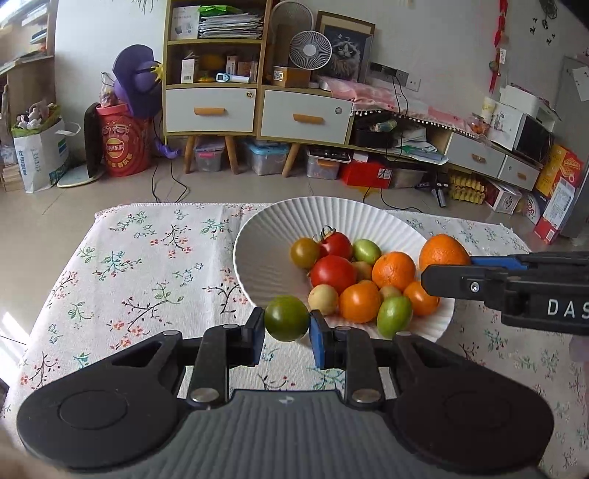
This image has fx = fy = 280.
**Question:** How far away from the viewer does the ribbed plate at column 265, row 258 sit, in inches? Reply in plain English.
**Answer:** The photo places the ribbed plate at column 265, row 258 at a depth of 9.6 inches.

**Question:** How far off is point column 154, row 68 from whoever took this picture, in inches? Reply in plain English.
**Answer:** Looking through the camera, point column 154, row 68 is about 32.3 inches away.

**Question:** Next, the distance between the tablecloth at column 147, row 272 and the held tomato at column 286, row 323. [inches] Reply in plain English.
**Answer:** The actual distance between the tablecloth at column 147, row 272 and the held tomato at column 286, row 323 is close to 7.1 inches.

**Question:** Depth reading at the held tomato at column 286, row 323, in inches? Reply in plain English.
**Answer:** The held tomato at column 286, row 323 is at a depth of 5.5 inches.

